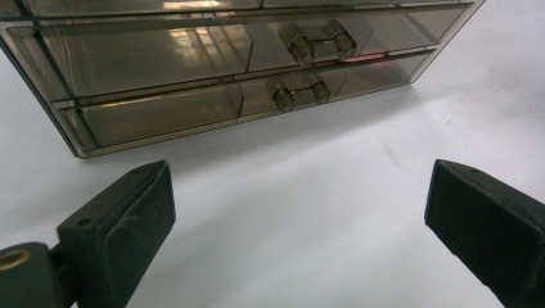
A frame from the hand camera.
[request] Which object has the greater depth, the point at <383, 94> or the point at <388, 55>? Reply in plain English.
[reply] It's the point at <383, 94>.
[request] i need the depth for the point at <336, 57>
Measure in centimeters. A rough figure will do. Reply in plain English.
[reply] Roughly 14 cm from the viewpoint.
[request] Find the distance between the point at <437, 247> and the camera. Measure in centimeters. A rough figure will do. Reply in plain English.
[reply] Looks like 16 cm.
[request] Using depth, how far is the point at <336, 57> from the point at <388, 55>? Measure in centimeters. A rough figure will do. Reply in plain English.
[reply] About 6 cm apart.
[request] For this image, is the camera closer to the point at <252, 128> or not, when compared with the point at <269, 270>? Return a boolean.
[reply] False
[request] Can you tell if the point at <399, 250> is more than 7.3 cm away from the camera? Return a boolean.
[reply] True
